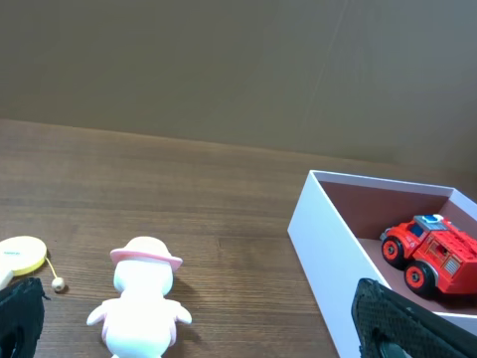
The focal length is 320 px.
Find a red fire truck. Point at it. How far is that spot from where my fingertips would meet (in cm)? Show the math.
Where the fingertips would meet: pixel (197, 294), depth ≈ 9.5 cm
Red fire truck: pixel (450, 264), depth ≈ 31.9 cm
Ahead = object depth - fingertip depth = 31.9 - 9.5 = 22.4 cm
Right of the fingertips ≈ 25.1 cm
Down from the fingertips ≈ 5.0 cm
Total distance = √(ahead² + right² + down²) = √(22.4² + 25.1² + 5.0²) = 34.0 cm
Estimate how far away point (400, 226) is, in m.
0.384
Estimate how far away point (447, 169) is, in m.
0.692
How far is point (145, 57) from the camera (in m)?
0.542
